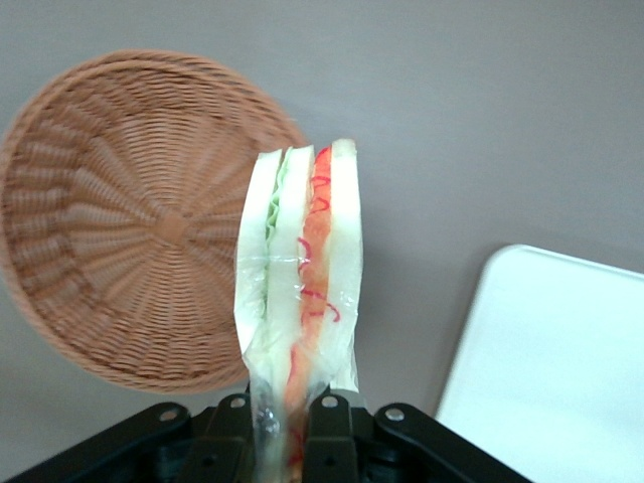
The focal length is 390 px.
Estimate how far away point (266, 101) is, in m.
0.305
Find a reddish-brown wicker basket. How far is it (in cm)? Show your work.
Position in the image: (122, 253)
Opposite edges: (93, 372), (177, 53)
Apparent size = sqrt((177 - 93)**2 + (372 - 53)**2) = 330 px
Actual size ~ 28.5 cm
Distance = focal length * actual size / apparent size = 390 * 28.5 / 330 = 33.7 cm
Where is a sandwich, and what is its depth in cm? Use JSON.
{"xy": [300, 303], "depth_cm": 13.5}
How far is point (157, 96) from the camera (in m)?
0.336
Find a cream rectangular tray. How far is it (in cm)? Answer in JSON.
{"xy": [564, 373], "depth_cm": 39.6}
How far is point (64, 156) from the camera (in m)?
0.350
